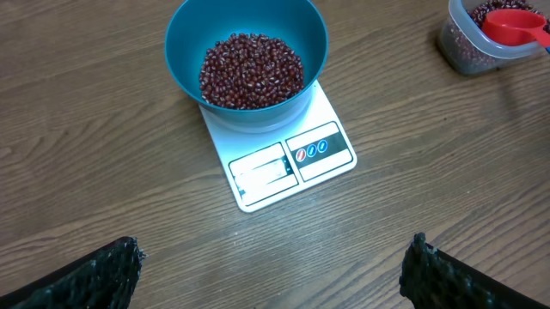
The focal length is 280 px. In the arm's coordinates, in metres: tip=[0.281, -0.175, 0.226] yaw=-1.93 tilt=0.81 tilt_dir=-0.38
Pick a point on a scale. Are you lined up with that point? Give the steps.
Scale: at (292, 163)
Where the gripper would land, going straight down: (268, 257)
Offset right in the image ≈ 0.026 m
Offset up in the image ≈ 0.104 m
Image right, in the arm's axes = (cos(yaw), sin(yaw)) = (cos(-1.93), sin(-1.93)) = (-0.352, -0.936)
Image up, in the arm's axes = (-sin(yaw), cos(yaw)) = (0.936, -0.352)
Move = offset right * image right + offset up * image up = 0.026 * (-0.352, -0.936) + 0.104 * (0.936, -0.352) = (0.088, -0.061) m
Target = tip + move = (0.281, -0.175) + (0.088, -0.061) = (0.369, -0.236) m
Length of the move = sqrt(0.088^2 + (-0.061)^2) = 0.107 m
Lined up (within 0.02 m)? 0.107 >= 0.02, so no
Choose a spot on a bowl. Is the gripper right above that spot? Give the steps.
Bowl: at (176, 51)
Where the gripper would land, going straight down: (268, 257)
Offset right in the image ≈ -0.102 m
Offset up in the image ≈ 0.203 m
Image right, in the arm's axes = (cos(yaw), sin(yaw)) = (cos(-1.93), sin(-1.93)) = (-0.352, -0.936)
Image up, in the arm's axes = (-sin(yaw), cos(yaw)) = (0.936, -0.352)
Move = offset right * image right + offset up * image up = -0.102 * (-0.352, -0.936) + 0.203 * (0.936, -0.352) = (0.226, 0.024) m
Target = tip + move = (0.281, -0.175) + (0.226, 0.024) = (0.507, -0.151) m
Length of the move = sqrt(0.226^2 + 0.024^2) = 0.227 m
Lined up (within 0.02 m)? 0.227 >= 0.02, so no
